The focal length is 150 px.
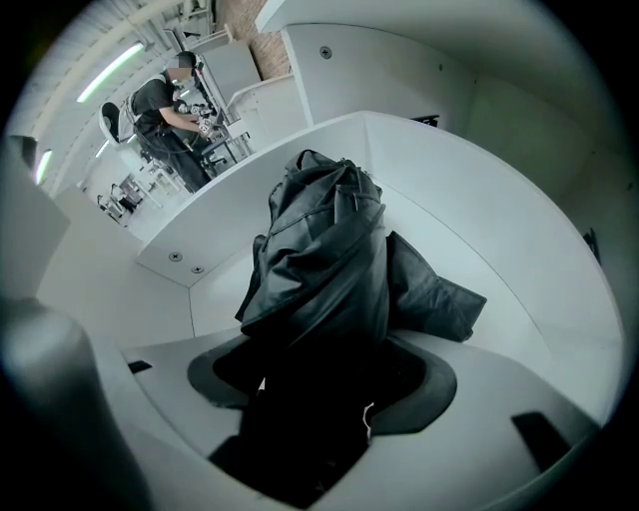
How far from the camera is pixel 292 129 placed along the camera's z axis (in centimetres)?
58.2

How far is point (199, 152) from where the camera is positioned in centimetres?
149.0

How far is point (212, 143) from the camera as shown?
1.481m
